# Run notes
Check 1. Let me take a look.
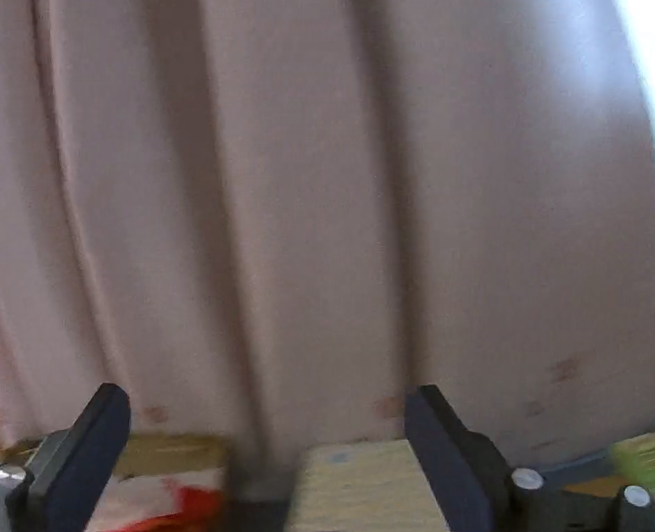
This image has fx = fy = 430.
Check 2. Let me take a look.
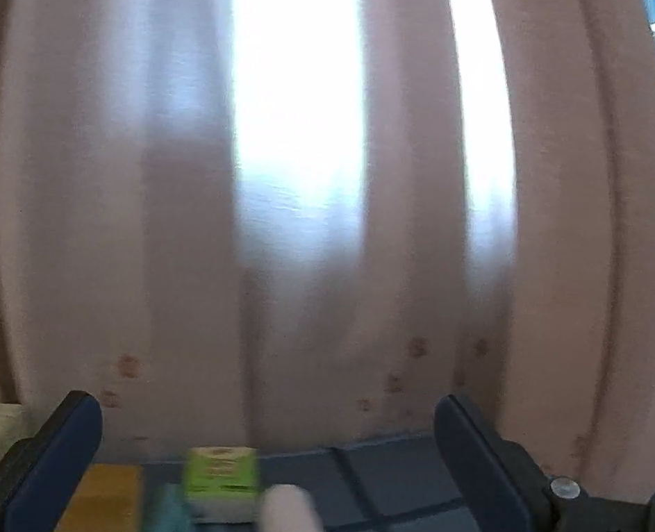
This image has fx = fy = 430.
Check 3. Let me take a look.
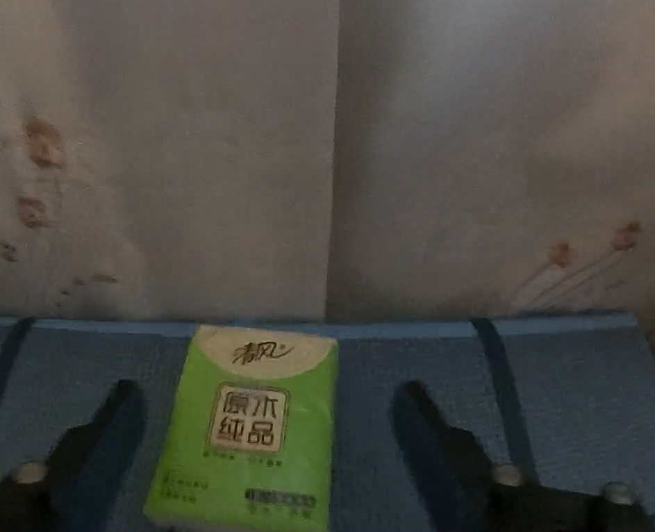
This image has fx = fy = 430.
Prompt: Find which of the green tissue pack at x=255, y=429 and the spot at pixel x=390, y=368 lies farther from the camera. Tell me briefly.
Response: The farther one is the spot at pixel x=390, y=368.

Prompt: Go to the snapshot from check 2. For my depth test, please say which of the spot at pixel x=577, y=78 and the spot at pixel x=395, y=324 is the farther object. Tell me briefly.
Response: Farther: the spot at pixel x=395, y=324

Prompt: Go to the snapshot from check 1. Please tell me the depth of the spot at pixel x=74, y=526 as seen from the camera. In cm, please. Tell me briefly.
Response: Estimated at 6.8 centimeters.

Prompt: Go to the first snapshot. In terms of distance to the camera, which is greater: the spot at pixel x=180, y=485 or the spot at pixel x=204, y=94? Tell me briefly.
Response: The spot at pixel x=180, y=485 is deeper.

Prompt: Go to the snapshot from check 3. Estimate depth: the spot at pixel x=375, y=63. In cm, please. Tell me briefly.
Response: The depth is 9.8 centimeters.

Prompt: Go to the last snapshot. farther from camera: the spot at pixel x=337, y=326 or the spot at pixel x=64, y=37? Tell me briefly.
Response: It would be the spot at pixel x=337, y=326.

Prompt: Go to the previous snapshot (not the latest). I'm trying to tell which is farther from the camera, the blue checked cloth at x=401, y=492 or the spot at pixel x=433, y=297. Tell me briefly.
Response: Probably the spot at pixel x=433, y=297.

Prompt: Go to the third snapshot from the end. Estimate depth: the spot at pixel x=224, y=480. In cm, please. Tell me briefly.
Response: About 25.6 centimeters.

